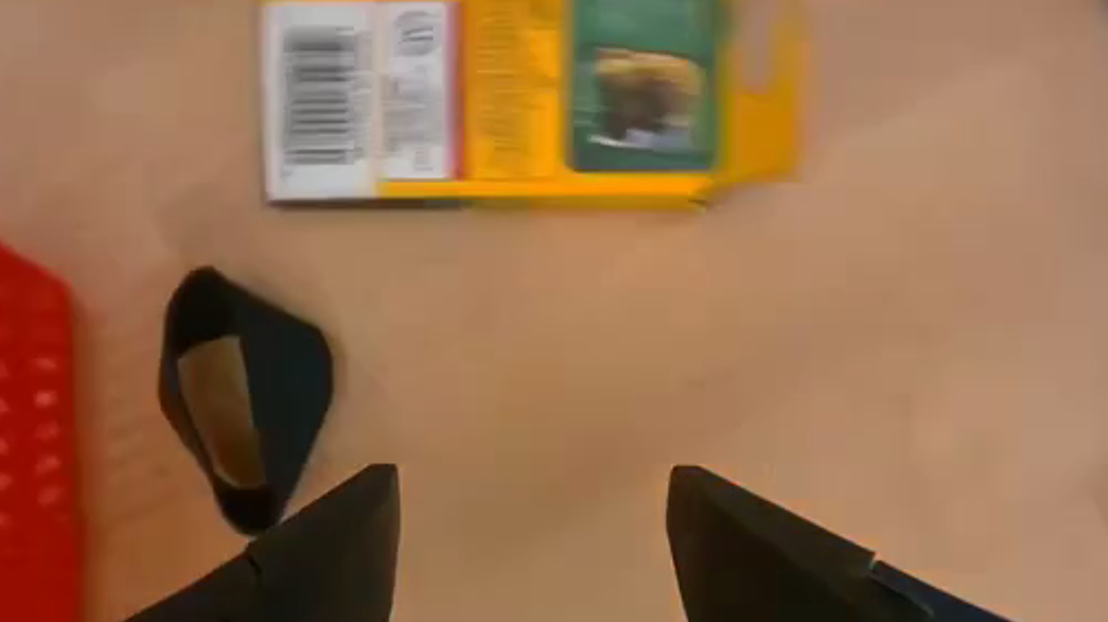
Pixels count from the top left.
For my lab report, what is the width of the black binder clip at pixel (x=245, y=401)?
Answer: My estimate is 0.038 meters.
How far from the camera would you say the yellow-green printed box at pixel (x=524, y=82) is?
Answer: Its depth is about 0.152 meters.
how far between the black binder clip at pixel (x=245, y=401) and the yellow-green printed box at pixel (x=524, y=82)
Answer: ~0.094 meters
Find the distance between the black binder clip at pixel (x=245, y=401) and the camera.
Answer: The depth is 0.163 meters.
